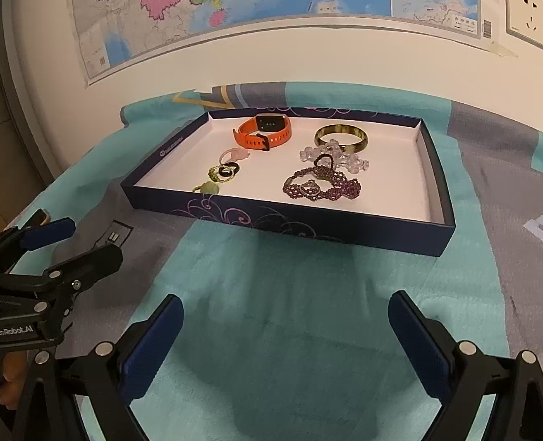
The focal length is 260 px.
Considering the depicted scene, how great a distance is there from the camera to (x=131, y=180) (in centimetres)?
24.0

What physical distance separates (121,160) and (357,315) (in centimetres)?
39.5

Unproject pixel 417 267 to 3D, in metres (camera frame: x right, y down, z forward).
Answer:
(0.099, 0.032, 0.149)

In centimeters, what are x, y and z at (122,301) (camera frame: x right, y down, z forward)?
(-11.6, 6.1, 16.4)

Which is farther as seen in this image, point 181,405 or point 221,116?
point 221,116

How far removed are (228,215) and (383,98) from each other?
0.924 ft

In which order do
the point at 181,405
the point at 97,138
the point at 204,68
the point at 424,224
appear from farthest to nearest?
1. the point at 97,138
2. the point at 204,68
3. the point at 424,224
4. the point at 181,405

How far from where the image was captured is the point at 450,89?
0.863ft

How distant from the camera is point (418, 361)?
7.0 cm

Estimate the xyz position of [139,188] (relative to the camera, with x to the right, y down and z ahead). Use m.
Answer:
(-0.125, -0.031, 0.216)

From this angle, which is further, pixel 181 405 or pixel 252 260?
pixel 252 260

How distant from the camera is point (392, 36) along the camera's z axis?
10.00 inches

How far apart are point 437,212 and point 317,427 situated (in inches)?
6.69

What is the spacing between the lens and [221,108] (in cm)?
42.5

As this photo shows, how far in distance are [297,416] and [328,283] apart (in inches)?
3.31

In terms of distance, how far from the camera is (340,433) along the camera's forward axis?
0.088 m

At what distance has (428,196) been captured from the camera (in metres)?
0.195

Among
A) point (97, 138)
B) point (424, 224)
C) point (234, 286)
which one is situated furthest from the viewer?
point (97, 138)

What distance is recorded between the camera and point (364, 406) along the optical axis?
0.315 ft

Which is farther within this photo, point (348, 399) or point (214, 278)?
point (214, 278)

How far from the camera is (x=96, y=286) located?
176 millimetres

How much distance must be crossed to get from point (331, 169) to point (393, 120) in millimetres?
125

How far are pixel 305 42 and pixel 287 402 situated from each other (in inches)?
16.52
